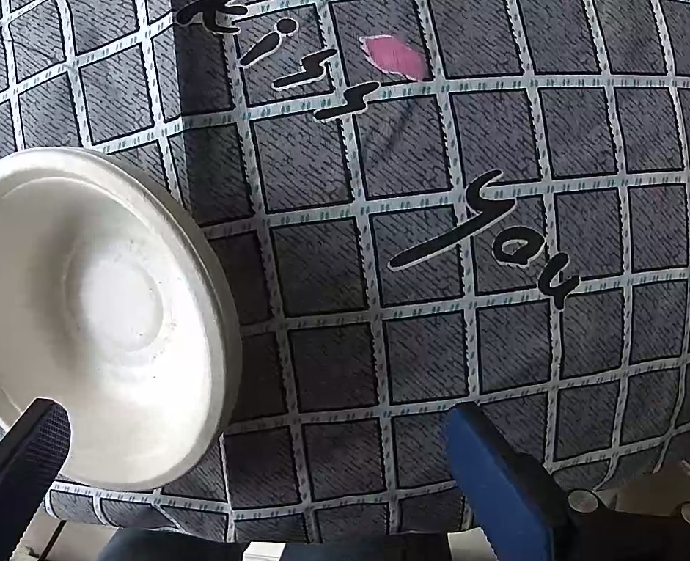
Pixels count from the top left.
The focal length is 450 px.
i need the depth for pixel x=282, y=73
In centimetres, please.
About 15.4 cm.
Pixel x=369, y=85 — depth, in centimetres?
Close to 15.4 cm.
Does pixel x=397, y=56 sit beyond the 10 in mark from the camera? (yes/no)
No
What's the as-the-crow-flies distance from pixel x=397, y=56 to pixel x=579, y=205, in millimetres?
I get 89 mm.
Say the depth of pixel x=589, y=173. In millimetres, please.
Approximately 157 mm.
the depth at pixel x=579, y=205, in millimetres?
I'd say 161 mm.
